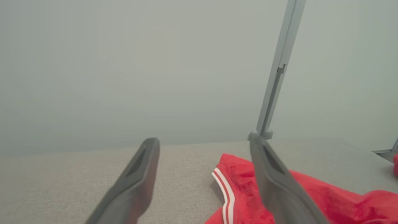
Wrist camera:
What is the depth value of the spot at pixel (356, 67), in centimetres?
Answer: about 91.9 cm
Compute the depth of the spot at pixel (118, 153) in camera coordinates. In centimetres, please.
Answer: about 43.5 cm
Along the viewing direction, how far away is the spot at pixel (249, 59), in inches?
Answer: about 30.3 in
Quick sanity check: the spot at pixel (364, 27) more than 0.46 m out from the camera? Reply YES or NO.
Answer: YES
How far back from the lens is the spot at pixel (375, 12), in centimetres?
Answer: about 83.5 cm
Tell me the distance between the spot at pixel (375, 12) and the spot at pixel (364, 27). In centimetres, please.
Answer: about 6.5 cm
